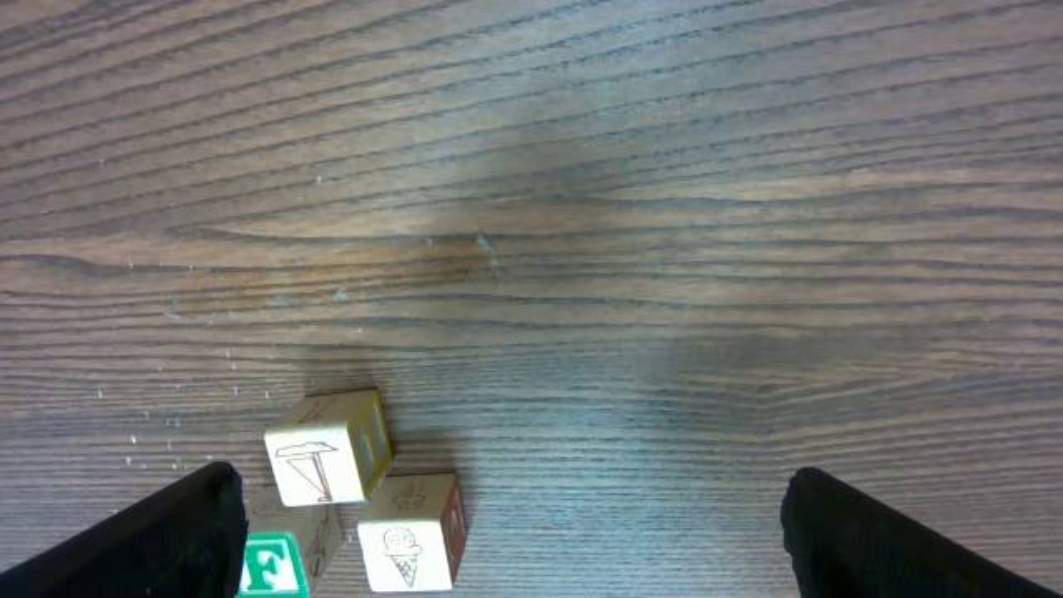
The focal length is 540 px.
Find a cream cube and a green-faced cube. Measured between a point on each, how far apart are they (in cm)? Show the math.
Cream cube: at (326, 441), depth ~ 17.9 cm
Green-faced cube: at (293, 534), depth ~ 19.0 cm
Difference in the image plane ~ 3.9 cm
Depth difference = 19.0 - 17.9 = 1.1 cm
Total distance = sqrt(difference in the image plane**2 + depth difference**2) = sqrt(3.9**2 + 1.1**2) = 4.1 cm
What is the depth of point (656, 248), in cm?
18.4
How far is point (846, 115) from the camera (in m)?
0.169
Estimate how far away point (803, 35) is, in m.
0.165
